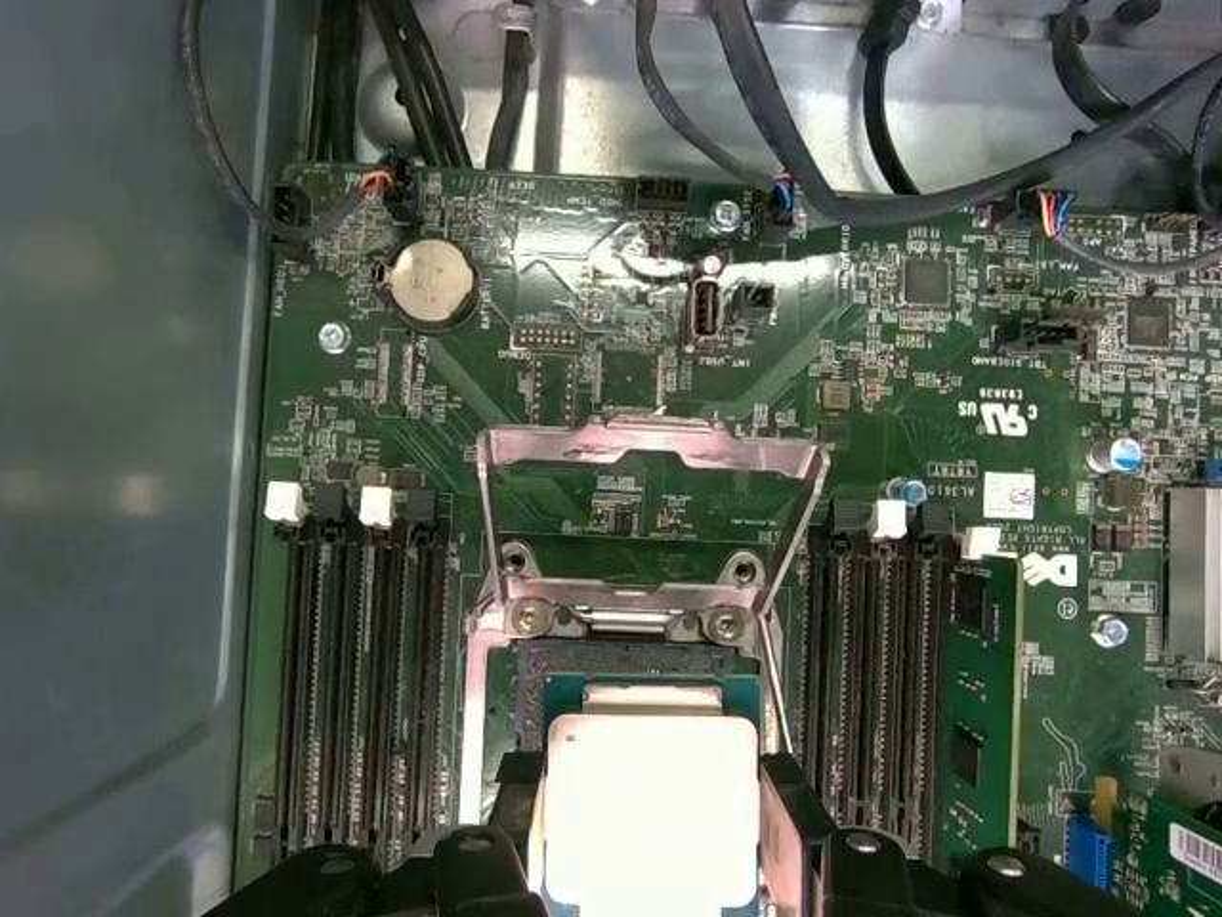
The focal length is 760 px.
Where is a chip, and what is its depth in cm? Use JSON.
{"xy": [1148, 325], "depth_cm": 19.1}
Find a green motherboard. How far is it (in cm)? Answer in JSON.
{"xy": [957, 362], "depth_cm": 18.9}
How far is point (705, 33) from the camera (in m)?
0.205
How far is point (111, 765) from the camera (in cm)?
13.4
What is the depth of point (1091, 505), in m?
0.189
